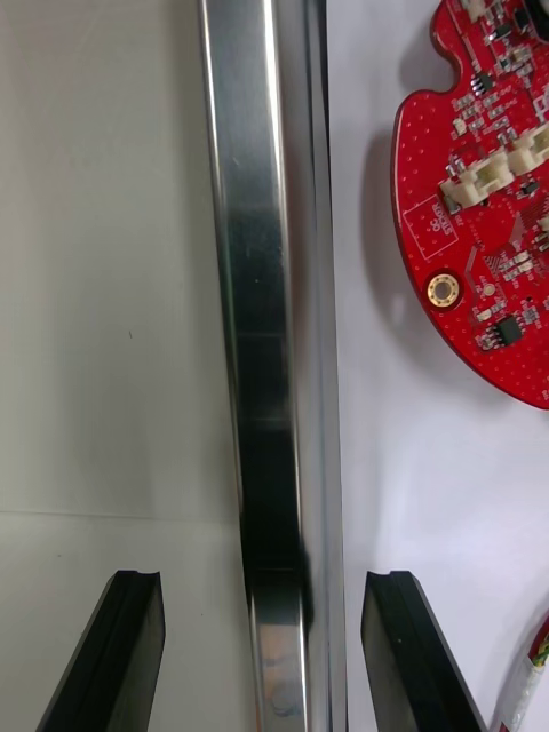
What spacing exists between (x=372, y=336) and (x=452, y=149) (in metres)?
0.039

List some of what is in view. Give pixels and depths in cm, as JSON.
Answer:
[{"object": "round red circuit board", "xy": [482, 217], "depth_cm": 8.1}, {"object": "metal tray", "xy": [257, 286], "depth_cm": 7.1}]

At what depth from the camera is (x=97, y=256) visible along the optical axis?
100mm

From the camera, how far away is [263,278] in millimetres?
70

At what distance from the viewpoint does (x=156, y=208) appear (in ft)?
0.317

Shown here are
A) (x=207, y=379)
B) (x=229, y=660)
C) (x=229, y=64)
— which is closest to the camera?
(x=229, y=64)

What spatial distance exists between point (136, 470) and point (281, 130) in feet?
0.280

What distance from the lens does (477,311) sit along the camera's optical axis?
8.4 centimetres

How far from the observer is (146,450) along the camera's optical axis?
0.112 meters

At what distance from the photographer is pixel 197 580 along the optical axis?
0.123m

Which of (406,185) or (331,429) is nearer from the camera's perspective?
(406,185)

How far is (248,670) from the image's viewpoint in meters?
0.131

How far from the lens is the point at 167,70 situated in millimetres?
89

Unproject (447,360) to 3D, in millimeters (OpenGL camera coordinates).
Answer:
(41, 1, -101)

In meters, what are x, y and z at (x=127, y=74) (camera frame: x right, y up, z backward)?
(-0.028, 0.058, -0.090)

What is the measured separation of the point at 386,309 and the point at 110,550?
0.095m

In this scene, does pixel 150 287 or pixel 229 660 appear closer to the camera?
pixel 150 287

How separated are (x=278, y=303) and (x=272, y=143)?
0.023 m
